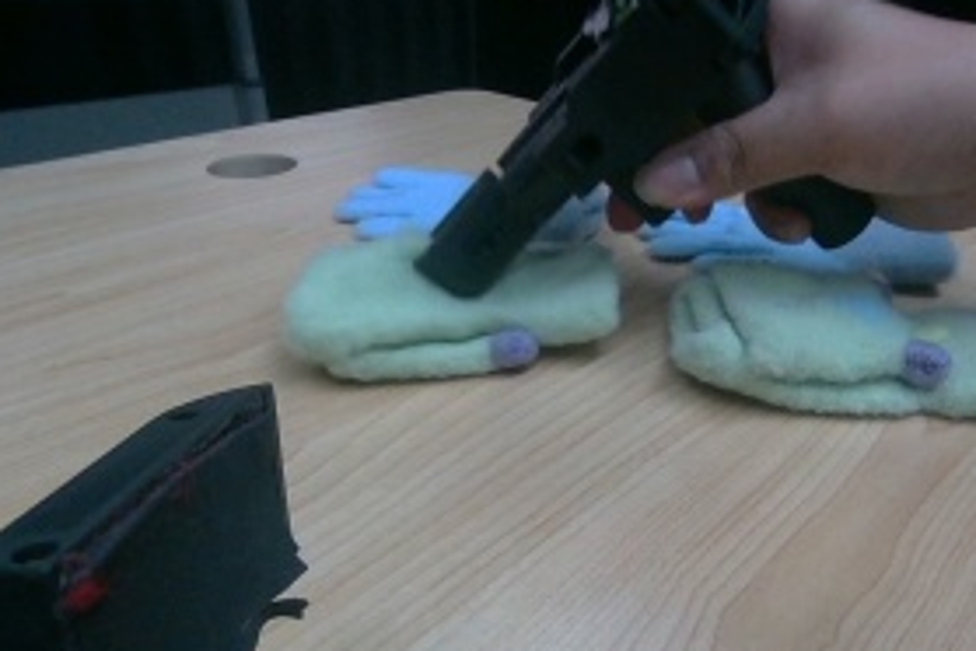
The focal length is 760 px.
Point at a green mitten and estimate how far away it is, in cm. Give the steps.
Position in the image: (383, 327)
Opposite edges: (285, 313), (617, 296)
Span in pixels = √((617 - 285)² + (313 - 296)²) = 332 px
Actual span ≈ 10.8 cm
Depth = focal length · actual span / span in pixels = 760 · 10.8 / 332 = 24.7 cm
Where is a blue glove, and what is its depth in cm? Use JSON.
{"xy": [907, 257], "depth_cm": 31.9}
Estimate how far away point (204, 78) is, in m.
1.603
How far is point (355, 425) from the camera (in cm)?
22.7
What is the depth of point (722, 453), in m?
0.222
